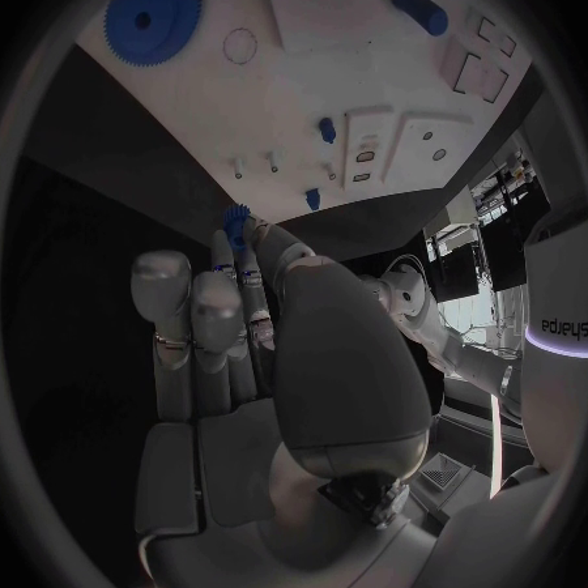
the spot at <403, 222> vs the spot at <288, 99> closest - The spot at <288, 99>
the spot at <275, 191> compared to the spot at <305, 105>, nearer - The spot at <305, 105>
farther from lens, the spot at <268, 186> or the spot at <195, 115> - The spot at <268, 186>
the spot at <199, 126> depth - 12 cm
the spot at <195, 115>–the spot at <288, 99> distance - 8 cm
